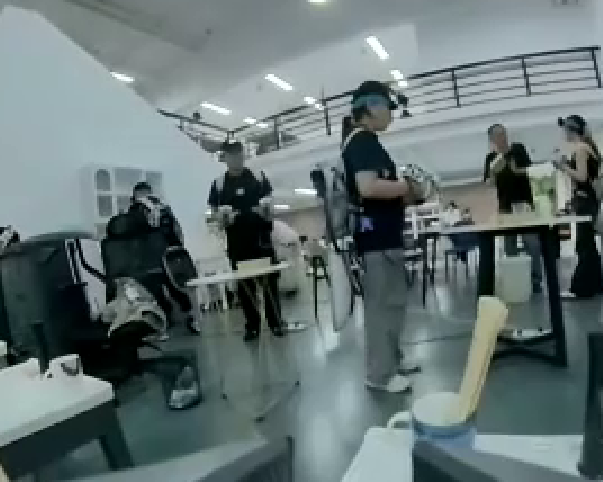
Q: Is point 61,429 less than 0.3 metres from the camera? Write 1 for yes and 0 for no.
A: 0
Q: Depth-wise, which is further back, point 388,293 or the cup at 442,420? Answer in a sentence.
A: Point 388,293 is further away.
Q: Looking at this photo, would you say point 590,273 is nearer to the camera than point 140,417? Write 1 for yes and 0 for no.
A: 0
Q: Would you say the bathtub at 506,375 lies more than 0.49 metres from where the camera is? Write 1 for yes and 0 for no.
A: I don't see the bathtub anywhere in the frame.
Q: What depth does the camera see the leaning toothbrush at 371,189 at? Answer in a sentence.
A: I can't see the leaning toothbrush here.
